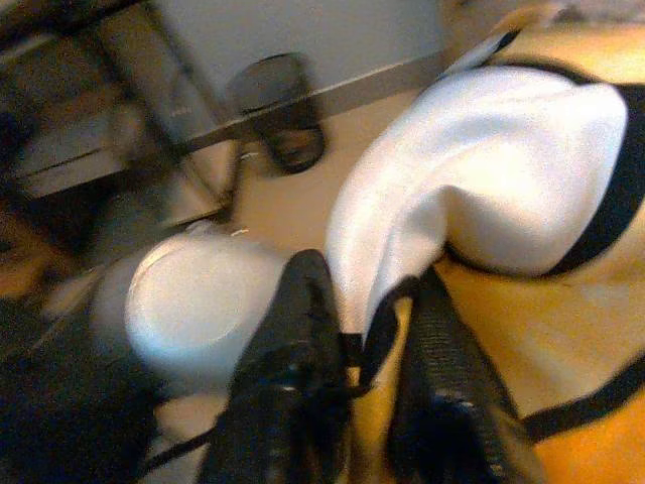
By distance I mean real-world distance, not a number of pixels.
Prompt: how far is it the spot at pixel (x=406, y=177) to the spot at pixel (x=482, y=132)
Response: 1.7 centimetres.

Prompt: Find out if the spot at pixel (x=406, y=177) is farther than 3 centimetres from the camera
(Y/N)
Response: Y.

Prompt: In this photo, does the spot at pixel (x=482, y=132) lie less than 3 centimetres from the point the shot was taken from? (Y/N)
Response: N.

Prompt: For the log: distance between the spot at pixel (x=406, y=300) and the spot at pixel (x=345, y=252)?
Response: 1.6 centimetres.

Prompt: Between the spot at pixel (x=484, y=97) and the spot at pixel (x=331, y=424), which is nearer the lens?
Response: The spot at pixel (x=331, y=424).

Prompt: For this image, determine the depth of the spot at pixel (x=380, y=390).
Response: 6.4 centimetres.

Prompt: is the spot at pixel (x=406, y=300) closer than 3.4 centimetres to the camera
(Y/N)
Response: N.

